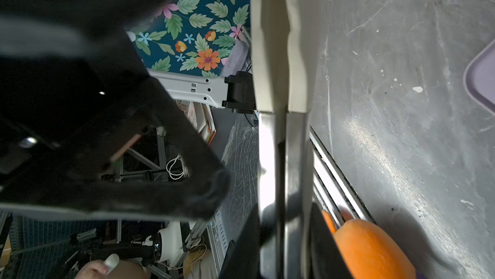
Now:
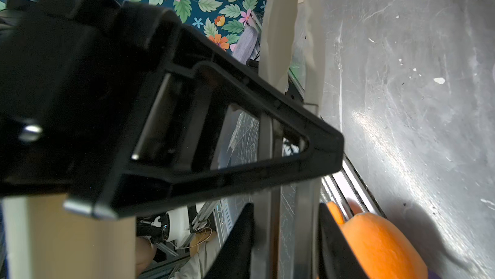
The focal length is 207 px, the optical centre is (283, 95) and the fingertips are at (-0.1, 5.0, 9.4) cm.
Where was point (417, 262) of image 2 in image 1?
[406, 264]
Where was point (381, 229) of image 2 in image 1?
[370, 235]
